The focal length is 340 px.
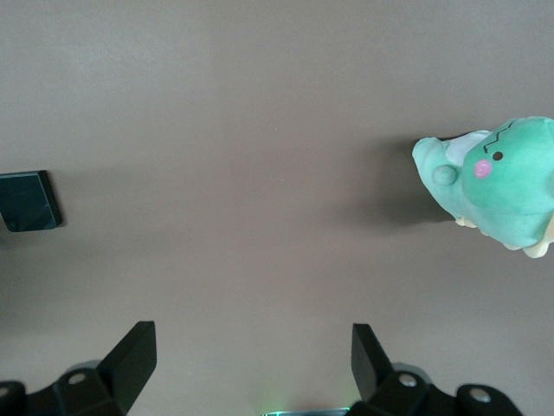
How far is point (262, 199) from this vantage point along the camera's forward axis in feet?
1.574

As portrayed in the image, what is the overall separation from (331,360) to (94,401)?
1.832 feet

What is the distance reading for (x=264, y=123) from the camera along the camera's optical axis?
0.441 meters

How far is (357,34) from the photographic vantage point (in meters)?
0.403

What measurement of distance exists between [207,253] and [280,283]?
12.3 centimetres

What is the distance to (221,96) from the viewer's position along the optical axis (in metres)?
0.429

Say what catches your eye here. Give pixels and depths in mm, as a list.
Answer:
- black phone [30,201]: 464 mm

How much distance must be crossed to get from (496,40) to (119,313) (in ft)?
2.189

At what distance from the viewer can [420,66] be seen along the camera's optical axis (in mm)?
416

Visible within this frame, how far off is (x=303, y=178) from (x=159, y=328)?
1.159ft

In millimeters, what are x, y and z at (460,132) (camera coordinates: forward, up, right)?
(445, 103, 242)

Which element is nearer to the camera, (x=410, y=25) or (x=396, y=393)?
(x=396, y=393)

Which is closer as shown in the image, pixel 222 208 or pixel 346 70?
pixel 346 70

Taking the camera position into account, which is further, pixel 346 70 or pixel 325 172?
pixel 325 172

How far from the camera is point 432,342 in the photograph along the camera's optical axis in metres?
0.577

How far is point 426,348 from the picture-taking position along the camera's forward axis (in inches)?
22.90

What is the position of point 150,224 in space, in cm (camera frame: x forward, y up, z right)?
(49.4, -2.3, -19.0)

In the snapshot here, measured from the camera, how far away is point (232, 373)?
0.600 m
